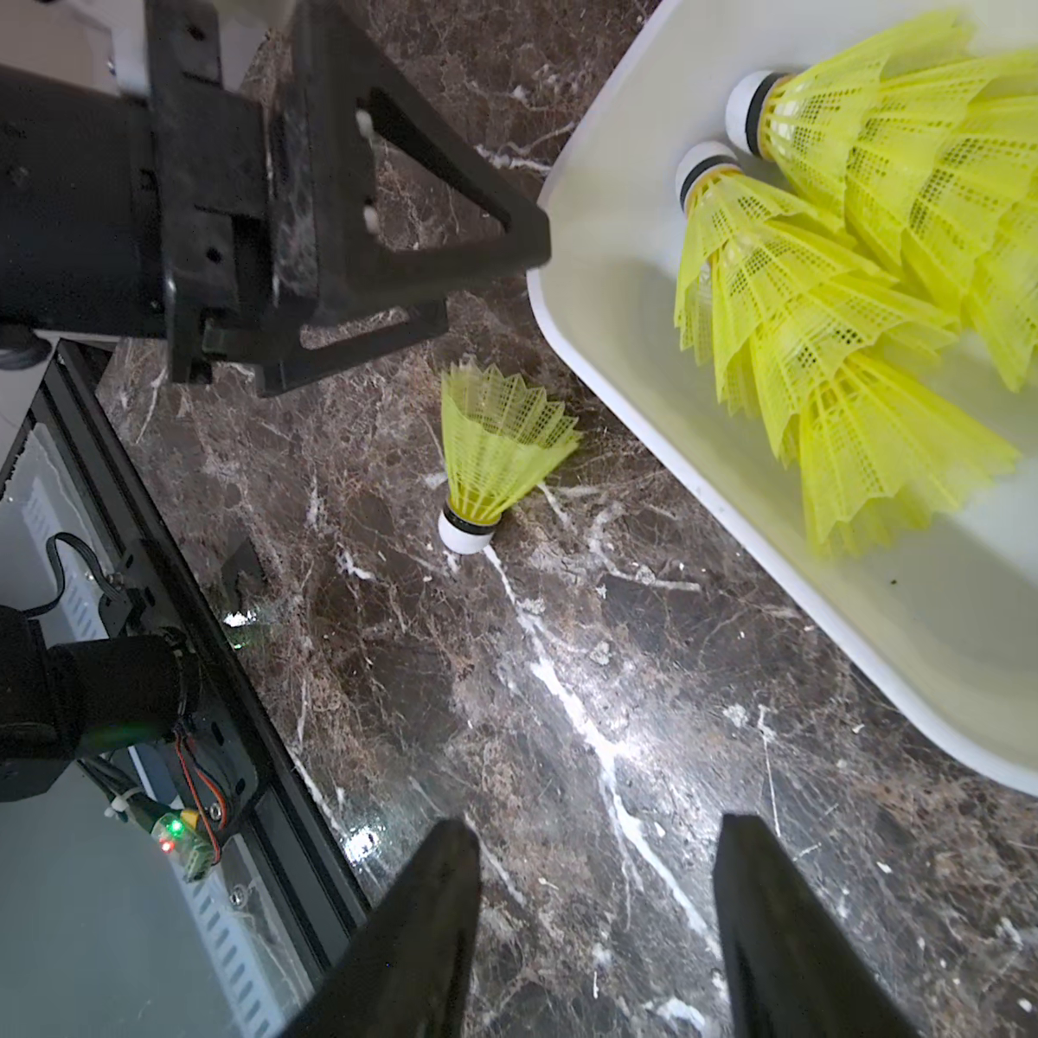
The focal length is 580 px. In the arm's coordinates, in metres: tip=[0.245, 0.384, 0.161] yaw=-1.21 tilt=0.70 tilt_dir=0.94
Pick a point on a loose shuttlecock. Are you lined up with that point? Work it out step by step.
Loose shuttlecock: at (498, 450)
Spot straight below the gripper: (762, 694)
Error right in the picture ≈ -0.113 m
Error up in the picture ≈ 0.097 m
Picture right, in the arm's axes = (cos(yaw), sin(yaw)) = (cos(-1.21), sin(-1.21)) = (0.353, -0.936)
Picture up, in the arm's axes = (-sin(yaw), cos(yaw)) = (0.936, 0.353)
Move = error right * picture right + error up * picture up = -0.113 * (0.353, -0.936) + 0.097 * (0.936, 0.353) = (0.051, 0.140) m
Target = tip + move = (0.245, 0.384) + (0.051, 0.140) = (0.296, 0.524) m
Length of the move = sqrt(0.051^2 + 0.140^2) = 0.149 m
Lined up (within 0.02 m)? 0.149 >= 0.02, so no
